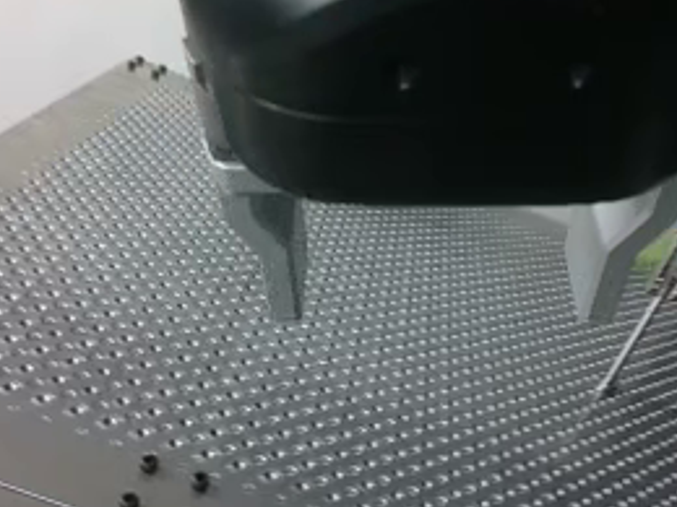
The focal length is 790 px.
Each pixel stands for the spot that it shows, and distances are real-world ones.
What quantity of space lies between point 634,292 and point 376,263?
357 mm

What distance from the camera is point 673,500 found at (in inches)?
23.30

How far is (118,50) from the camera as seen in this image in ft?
5.01

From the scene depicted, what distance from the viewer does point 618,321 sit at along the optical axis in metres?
0.85

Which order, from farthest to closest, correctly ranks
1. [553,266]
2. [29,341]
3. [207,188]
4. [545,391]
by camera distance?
[553,266] > [207,188] > [545,391] > [29,341]

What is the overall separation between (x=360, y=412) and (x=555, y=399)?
0.654 feet

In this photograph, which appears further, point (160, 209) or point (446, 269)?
point (446, 269)

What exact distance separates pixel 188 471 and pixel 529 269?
536 mm

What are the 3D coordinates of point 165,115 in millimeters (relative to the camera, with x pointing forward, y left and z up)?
(910, 195, 156)

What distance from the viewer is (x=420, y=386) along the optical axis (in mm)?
612

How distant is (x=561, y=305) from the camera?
832mm

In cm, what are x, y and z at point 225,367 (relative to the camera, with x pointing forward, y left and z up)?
(55.4, 7.9, -8.0)

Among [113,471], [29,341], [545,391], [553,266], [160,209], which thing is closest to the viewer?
[113,471]

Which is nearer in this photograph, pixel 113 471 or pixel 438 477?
pixel 113 471

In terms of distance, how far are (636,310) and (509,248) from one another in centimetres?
16.1

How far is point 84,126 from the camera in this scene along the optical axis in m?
0.81

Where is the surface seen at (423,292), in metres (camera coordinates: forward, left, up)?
(0.751, -0.081, -0.037)

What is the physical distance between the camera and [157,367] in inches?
20.88

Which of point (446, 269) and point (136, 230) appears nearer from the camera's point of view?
point (136, 230)

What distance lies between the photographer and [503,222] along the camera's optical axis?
99.1 cm

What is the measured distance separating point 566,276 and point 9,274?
1.959 feet

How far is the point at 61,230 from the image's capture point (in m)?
0.64

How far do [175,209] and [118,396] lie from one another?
268 mm
